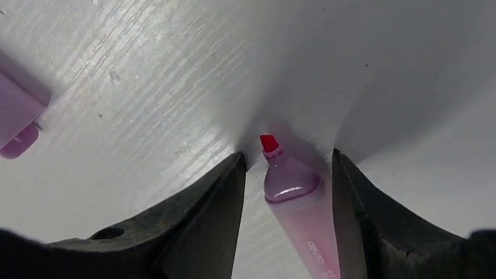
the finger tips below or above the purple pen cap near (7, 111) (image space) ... below
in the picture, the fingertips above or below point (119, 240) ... above
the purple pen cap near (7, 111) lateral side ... left
